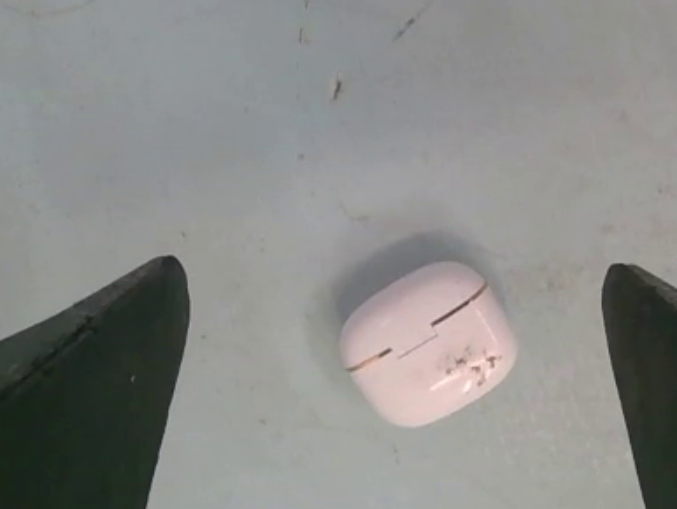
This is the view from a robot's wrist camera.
Query: I'm about to grab the white charging case. How wide is it? Roughly is fine. Spell it out.
Result: five centimetres
Query: Tell me the distance from the viewpoint to the white charging case. Roughly is fine. Spell it out.
Result: twenty-three centimetres
